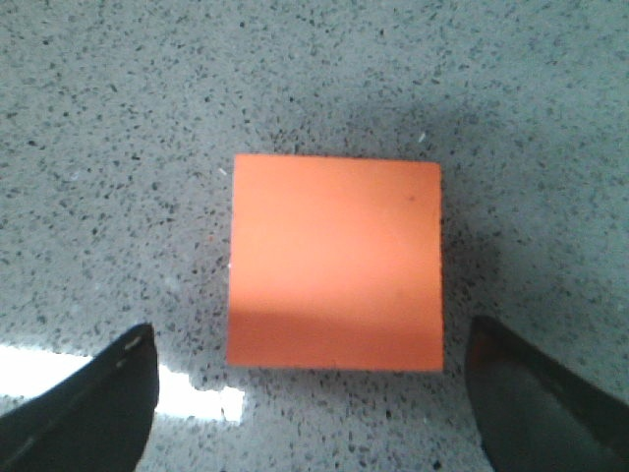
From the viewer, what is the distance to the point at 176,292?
0.194 m

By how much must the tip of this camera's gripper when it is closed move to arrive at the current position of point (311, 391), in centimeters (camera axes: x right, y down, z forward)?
(-0.3, 3.5, 7.7)

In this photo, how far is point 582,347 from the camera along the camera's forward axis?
0.202 m

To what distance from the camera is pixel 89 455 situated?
0.080 m

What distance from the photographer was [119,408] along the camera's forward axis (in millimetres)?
91

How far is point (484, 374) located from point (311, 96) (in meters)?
0.139

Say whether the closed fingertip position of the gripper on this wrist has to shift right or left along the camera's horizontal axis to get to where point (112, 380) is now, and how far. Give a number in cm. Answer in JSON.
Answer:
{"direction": "left", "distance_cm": 3.9}

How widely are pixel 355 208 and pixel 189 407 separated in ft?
0.357

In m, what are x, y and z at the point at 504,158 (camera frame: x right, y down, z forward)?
(0.083, -0.028, 0.209)

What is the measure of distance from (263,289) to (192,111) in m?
0.100

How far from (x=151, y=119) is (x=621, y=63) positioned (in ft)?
0.680

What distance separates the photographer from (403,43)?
8.36 inches

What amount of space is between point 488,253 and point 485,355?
0.108m

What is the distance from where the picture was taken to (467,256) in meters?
0.204

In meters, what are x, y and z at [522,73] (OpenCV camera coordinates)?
(0.093, -0.066, 0.214)

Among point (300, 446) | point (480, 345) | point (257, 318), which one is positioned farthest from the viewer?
point (300, 446)

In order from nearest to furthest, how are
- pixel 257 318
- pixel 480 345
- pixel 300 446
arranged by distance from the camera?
1. pixel 480 345
2. pixel 257 318
3. pixel 300 446

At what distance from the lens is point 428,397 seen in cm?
19.6

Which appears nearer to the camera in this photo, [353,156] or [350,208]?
[350,208]

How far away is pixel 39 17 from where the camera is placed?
0.667 ft

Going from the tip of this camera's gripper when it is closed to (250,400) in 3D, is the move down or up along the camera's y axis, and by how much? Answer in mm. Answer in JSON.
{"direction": "down", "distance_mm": 38}

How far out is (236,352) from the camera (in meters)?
0.134

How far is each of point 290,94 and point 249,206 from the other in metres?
0.084

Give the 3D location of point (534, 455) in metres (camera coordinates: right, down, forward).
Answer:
(0.039, 0.040, 0.085)

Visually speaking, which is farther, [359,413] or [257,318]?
[359,413]

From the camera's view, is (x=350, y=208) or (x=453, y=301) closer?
(x=350, y=208)

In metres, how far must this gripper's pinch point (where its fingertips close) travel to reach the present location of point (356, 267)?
0.032
